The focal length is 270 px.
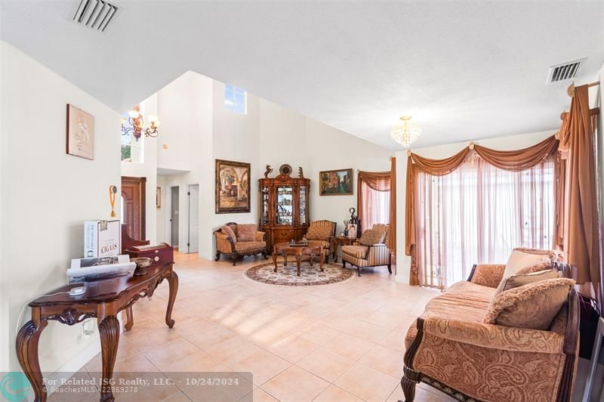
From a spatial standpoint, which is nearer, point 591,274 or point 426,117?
point 591,274

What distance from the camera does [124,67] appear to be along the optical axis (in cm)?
191

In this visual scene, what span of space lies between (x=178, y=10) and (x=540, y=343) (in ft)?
8.64

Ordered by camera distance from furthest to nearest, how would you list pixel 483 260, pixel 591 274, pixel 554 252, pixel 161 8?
pixel 483 260
pixel 554 252
pixel 591 274
pixel 161 8

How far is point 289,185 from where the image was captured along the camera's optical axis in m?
7.36

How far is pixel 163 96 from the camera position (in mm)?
6527

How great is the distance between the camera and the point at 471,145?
3996 mm

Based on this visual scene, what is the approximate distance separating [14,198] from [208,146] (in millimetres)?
5438

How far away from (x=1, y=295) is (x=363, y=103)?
10.1 feet

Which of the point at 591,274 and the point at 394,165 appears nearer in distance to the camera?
the point at 591,274

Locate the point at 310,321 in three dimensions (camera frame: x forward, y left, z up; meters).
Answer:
(3.19, -0.10, -1.44)

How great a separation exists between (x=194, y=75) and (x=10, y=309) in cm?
679

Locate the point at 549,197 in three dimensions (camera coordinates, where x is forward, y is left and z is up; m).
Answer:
(3.47, -3.23, 0.04)

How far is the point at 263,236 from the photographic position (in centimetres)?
693

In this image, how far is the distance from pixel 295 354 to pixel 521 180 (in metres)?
3.74

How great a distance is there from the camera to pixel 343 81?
2211 mm

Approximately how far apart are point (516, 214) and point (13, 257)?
522 centimetres

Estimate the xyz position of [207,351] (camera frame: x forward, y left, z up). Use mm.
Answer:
(2518, 897, -1425)

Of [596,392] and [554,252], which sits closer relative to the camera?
[596,392]

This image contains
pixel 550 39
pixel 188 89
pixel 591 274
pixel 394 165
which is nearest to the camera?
pixel 550 39

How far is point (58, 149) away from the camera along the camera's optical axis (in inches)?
79.6

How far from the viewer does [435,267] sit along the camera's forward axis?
4465 mm

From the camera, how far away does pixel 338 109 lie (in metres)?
2.86
